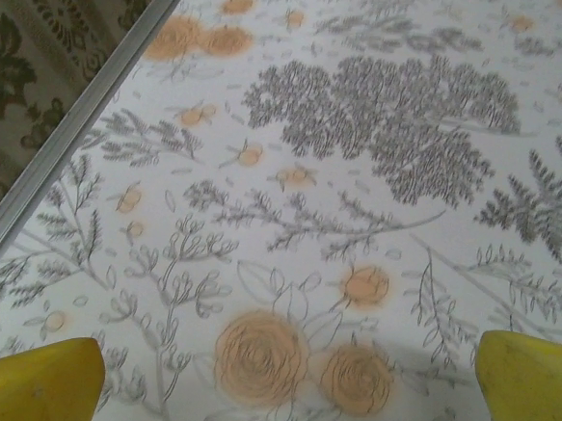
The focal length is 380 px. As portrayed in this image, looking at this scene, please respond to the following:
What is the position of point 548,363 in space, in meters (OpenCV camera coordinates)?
(0.051, 0.029, 0.071)

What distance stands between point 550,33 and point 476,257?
6.56 inches

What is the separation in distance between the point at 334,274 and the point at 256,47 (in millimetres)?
162

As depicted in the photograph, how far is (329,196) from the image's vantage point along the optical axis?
192mm

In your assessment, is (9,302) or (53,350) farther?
(9,302)

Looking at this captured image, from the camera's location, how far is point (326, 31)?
9.91 inches

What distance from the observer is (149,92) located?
9.36 inches

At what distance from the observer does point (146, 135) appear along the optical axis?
0.221 meters

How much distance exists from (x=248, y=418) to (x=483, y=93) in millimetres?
210

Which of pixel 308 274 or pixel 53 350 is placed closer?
pixel 53 350

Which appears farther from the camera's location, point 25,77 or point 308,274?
point 25,77

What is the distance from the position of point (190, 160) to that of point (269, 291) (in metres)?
0.088

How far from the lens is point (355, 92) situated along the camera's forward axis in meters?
0.224

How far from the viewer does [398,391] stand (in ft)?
0.484

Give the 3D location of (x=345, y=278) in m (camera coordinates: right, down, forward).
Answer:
(0.029, 0.031, 0.171)

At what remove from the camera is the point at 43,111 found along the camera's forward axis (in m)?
0.286

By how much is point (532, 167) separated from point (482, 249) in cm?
5.6

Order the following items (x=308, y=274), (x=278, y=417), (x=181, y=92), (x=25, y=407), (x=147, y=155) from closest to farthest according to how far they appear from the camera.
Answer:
1. (x=25, y=407)
2. (x=278, y=417)
3. (x=308, y=274)
4. (x=147, y=155)
5. (x=181, y=92)

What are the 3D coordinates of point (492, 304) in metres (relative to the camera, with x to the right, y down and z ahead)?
(0.091, 0.041, 0.160)

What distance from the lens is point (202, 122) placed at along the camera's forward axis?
222 mm

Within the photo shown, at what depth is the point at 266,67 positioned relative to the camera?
24.0 cm

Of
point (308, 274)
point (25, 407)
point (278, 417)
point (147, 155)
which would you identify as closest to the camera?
point (25, 407)

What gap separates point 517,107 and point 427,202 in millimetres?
84
